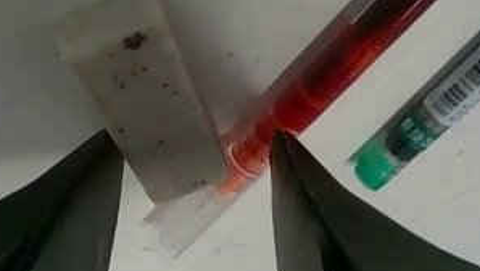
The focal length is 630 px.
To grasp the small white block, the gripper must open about 1.9 cm.
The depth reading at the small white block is 11.7 cm.
